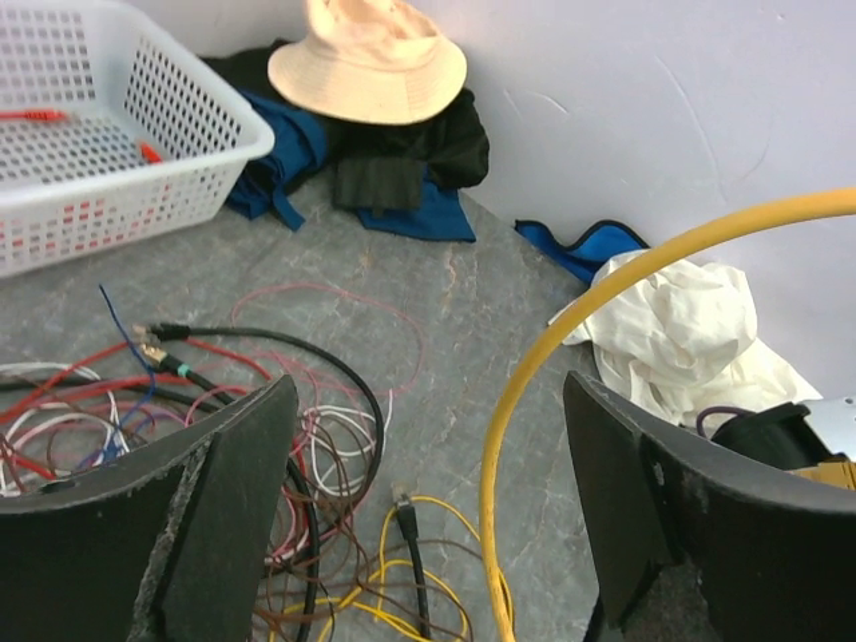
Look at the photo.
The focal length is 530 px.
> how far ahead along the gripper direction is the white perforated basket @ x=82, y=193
0.20 meters
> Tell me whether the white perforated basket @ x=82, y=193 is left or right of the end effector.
Left
